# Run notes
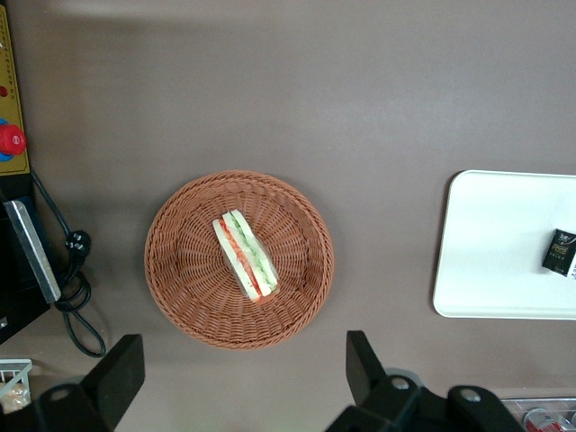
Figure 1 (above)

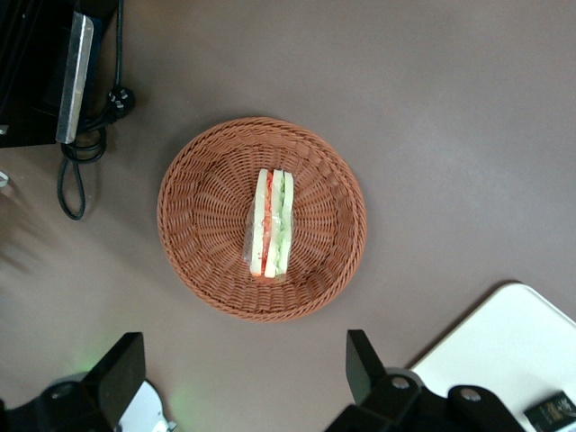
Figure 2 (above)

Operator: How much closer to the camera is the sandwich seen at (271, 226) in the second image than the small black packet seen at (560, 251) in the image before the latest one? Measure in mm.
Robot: 155 mm
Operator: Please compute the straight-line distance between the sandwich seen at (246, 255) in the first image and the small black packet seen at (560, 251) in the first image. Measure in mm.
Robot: 539 mm
